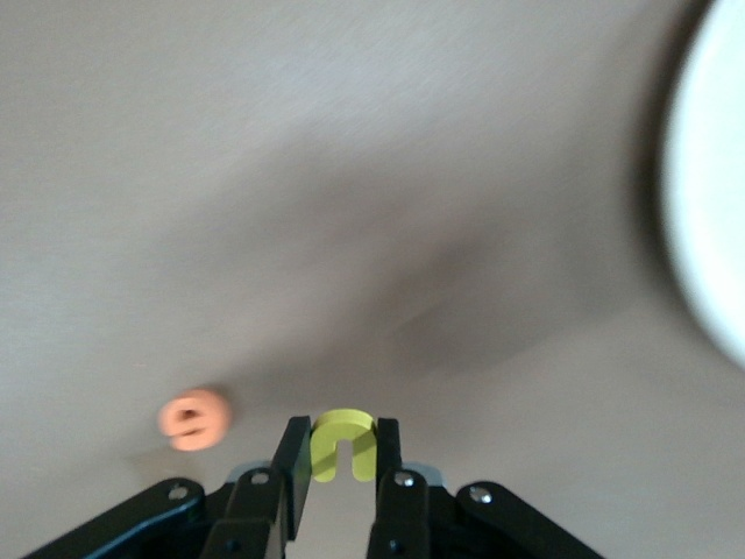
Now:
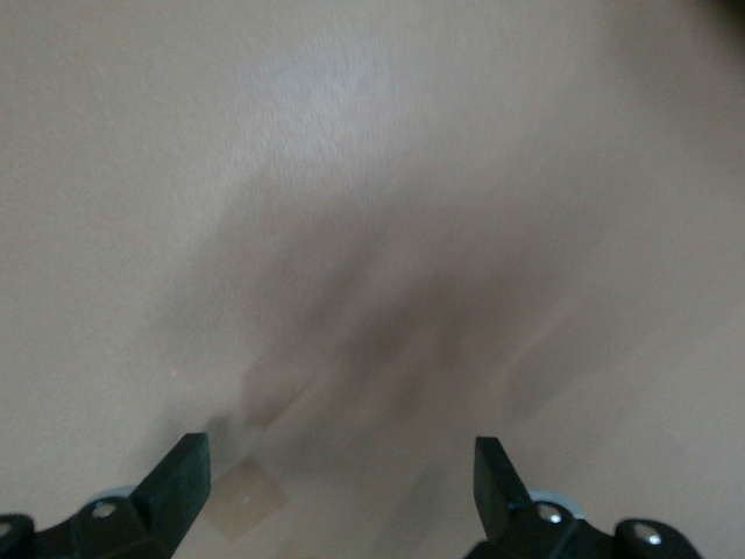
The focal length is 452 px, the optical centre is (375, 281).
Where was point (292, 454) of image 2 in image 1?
[213, 452]
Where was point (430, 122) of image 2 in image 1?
[401, 246]
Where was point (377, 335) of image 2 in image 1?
[307, 388]
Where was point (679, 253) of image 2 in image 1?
[555, 400]
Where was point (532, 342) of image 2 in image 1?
[424, 428]
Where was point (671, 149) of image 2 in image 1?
[576, 326]
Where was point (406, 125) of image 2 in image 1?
[382, 242]
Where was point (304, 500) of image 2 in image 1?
[212, 486]
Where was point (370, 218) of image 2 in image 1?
[330, 301]
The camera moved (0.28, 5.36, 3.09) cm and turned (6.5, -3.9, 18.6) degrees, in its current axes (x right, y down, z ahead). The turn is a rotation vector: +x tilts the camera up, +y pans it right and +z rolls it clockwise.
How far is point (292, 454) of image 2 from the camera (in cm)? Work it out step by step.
Same point in image 1: (213, 452)
Lens distortion: small
Corrected for the turn = (213, 452) rotated by (-6.5, 3.9, -18.6) degrees = (312, 549)
Disparity in y = 549 − 454 = 95 px
Pixels from centre = 549 − 281 = 268 px
Depth = (focal length × move down − pixels from centre × move ahead) / disparity = (452 × 5.36 − 268 × 3.09) / 95 = (2422.72 − 828.12) / 95 = 1594.6 / 95 = 16.8 cm
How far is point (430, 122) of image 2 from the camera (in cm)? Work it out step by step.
Same point in image 1: (401, 246)
Lens distortion: small
Corrected for the turn = (401, 246) rotated by (-6.5, 3.9, -18.6) degrees = (427, 285)
Disparity in y = 285 − 122 = 163 px
Pixels from centre = 285 − 281 = 4 px
Depth = (focal length × move down − pixels from centre × move ahead) / disparity = (452 × 5.36 − 4 × 3.09) / 163 = (2422.72 − 12.36) / 163 = 2410.36 / 163 = 14.8 cm
